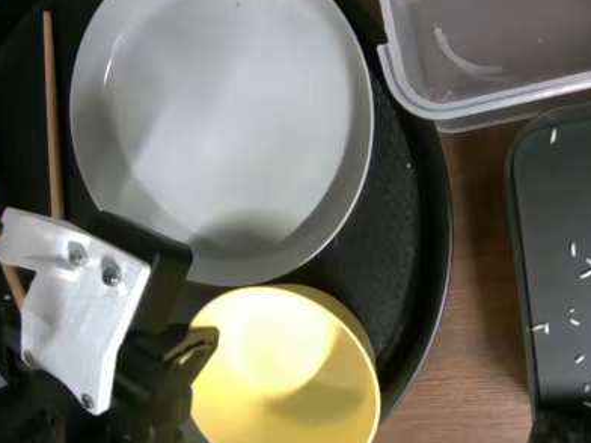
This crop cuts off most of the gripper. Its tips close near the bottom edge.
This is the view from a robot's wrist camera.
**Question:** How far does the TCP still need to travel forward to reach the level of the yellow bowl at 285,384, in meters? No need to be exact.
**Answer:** 0.19 m.

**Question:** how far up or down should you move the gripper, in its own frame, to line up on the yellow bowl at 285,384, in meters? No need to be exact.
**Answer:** Down by 0.14 m.

